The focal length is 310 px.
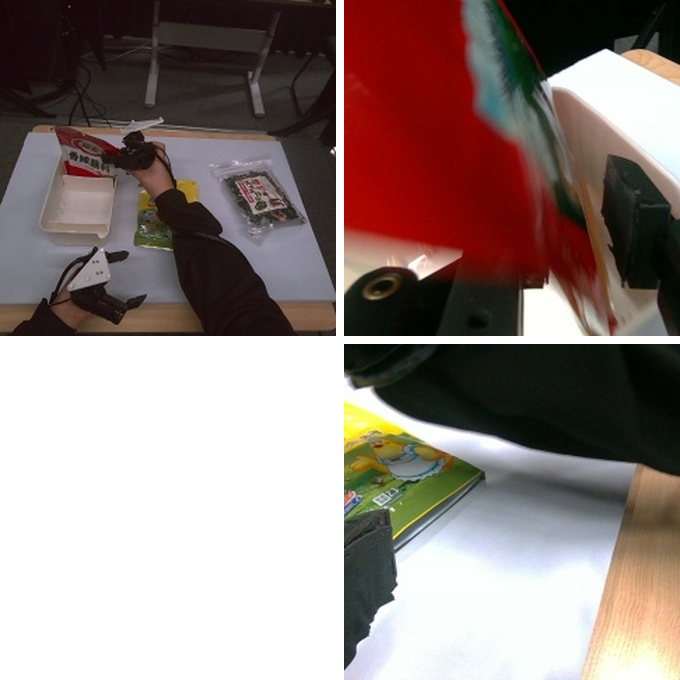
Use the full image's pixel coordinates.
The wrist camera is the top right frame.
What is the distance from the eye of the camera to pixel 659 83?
314 mm

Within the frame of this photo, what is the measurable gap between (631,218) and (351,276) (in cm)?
21.6

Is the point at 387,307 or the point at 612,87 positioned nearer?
the point at 387,307

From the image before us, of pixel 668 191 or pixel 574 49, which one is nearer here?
pixel 668 191

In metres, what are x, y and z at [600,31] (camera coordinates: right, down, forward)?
(0.346, -0.530, 1.144)

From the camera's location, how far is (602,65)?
368mm

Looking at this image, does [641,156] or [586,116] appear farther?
[586,116]

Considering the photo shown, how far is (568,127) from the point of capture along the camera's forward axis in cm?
21.4

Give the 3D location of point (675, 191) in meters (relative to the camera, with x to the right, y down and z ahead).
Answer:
(0.074, 0.011, 0.131)

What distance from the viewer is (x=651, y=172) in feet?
0.461

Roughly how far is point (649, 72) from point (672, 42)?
1068 millimetres

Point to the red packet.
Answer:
(392, 126)

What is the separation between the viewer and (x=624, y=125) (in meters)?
0.289

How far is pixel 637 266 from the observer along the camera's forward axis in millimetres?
76

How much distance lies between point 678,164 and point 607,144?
10.7 centimetres

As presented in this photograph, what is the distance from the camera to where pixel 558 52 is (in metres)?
1.122

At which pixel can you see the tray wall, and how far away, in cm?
(582, 126), 19.4 cm

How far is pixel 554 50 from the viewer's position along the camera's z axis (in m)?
1.112

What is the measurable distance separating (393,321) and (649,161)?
12.7 cm
